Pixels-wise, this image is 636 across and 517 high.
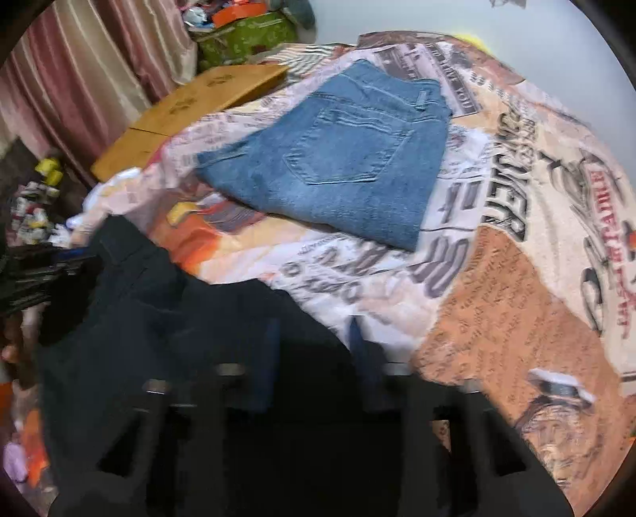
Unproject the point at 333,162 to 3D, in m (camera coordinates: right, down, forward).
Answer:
(0.022, -0.099, 0.225)

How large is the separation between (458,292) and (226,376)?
0.421 ft

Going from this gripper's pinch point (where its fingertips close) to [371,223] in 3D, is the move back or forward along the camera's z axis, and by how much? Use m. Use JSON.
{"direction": "forward", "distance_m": 0.045}

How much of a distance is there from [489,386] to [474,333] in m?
0.035

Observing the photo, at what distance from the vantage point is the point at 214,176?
9.54 inches

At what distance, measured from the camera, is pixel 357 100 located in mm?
266

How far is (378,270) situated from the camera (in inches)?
6.07

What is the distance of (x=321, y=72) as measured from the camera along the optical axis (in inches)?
13.92

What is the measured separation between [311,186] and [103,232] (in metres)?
0.222

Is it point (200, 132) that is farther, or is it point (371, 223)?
point (200, 132)

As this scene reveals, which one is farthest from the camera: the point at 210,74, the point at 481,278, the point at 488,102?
the point at 210,74

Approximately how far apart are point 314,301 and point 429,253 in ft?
0.281

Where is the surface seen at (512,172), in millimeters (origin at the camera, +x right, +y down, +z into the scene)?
(192, -88, 162)

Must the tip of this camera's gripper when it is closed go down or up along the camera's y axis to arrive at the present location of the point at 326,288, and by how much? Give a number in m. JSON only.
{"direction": "up", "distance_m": 0.021}

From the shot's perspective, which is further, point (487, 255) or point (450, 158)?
point (450, 158)

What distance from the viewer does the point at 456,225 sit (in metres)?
0.158

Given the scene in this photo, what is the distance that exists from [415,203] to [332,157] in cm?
10.4

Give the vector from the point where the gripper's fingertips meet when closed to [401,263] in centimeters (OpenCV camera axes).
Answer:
(6.0, -3.7, 2.9)

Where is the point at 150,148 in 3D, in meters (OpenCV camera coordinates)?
(-0.331, -0.239, 0.385)

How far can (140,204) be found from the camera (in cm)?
23.4

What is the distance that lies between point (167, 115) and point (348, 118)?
46.9 cm

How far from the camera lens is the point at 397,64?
0.320 m

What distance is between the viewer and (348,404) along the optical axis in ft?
0.301

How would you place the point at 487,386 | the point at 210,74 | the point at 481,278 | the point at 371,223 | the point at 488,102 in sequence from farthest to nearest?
the point at 210,74 > the point at 488,102 > the point at 371,223 > the point at 481,278 > the point at 487,386

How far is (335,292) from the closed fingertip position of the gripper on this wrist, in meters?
0.028

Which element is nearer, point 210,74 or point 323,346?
point 323,346

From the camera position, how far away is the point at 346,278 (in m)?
0.153
